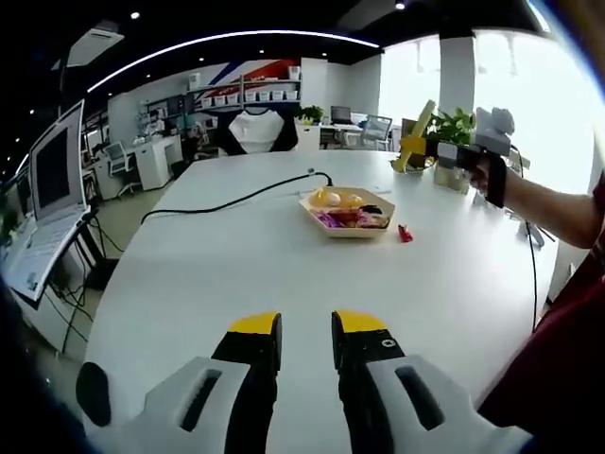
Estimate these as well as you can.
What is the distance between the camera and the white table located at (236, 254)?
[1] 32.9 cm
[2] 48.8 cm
[1]
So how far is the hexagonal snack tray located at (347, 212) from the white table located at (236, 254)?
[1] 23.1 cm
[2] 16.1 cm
[1]
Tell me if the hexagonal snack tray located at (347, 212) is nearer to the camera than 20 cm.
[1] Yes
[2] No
[2]
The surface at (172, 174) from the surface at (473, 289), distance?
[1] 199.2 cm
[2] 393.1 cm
[2]
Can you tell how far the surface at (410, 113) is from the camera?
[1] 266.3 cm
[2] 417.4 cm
[1]
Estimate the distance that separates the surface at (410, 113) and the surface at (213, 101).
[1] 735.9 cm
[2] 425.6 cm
[2]
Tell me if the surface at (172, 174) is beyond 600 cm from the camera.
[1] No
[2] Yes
[1]
